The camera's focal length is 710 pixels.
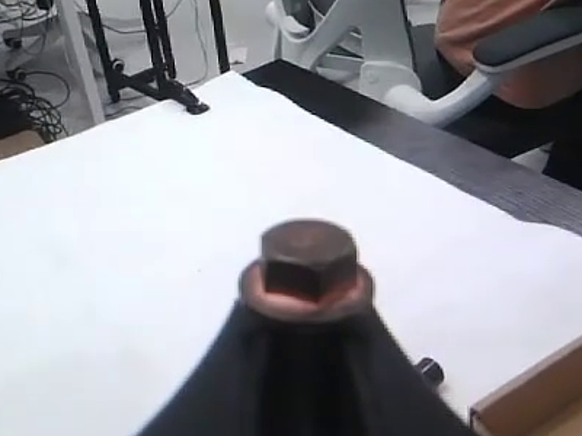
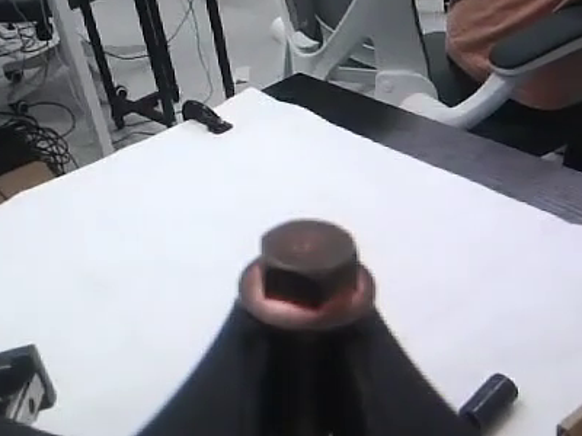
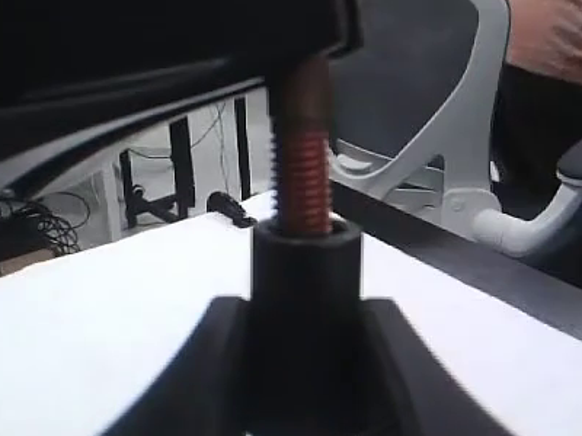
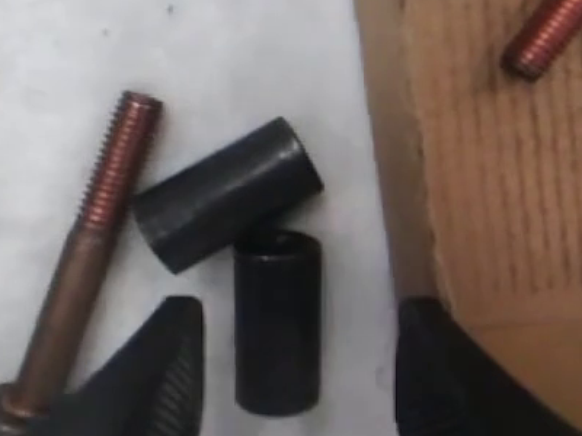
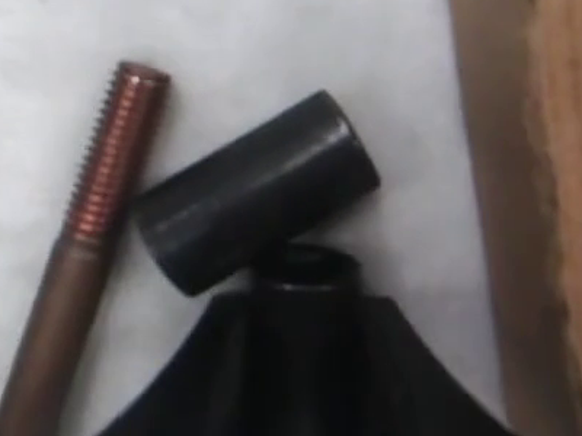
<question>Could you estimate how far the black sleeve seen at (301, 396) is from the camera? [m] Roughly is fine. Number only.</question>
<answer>0.11</answer>
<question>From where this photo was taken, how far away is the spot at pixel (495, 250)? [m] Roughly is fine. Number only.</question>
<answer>0.12</answer>
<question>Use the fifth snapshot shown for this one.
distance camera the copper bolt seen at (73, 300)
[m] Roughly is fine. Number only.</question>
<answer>0.11</answer>
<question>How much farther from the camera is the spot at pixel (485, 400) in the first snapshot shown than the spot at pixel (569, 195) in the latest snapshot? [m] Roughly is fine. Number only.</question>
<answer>0.26</answer>
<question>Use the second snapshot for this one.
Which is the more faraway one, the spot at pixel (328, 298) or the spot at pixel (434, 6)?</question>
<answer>spot at pixel (434, 6)</answer>
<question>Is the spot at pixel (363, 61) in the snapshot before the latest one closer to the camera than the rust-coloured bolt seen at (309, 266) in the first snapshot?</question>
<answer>no</answer>
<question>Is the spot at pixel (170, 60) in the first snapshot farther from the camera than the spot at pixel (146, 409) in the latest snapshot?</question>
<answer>yes</answer>
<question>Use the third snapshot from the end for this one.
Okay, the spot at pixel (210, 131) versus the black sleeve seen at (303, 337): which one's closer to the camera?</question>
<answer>black sleeve seen at (303, 337)</answer>
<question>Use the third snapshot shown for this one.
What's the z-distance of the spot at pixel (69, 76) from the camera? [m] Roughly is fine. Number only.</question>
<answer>0.10</answer>
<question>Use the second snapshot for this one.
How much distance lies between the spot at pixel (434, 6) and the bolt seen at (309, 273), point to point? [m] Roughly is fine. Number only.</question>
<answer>3.02</answer>
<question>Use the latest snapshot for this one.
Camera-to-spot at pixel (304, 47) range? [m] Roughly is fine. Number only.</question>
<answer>0.11</answer>
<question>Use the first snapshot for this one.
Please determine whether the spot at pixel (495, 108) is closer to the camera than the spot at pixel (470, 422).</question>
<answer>no</answer>
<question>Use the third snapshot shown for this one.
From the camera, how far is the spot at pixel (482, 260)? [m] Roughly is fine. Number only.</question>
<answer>0.67</answer>
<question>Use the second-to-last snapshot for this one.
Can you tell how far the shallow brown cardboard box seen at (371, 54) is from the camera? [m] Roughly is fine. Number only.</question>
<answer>0.14</answer>
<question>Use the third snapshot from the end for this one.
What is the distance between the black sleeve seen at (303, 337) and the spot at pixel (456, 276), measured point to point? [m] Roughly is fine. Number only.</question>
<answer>0.55</answer>
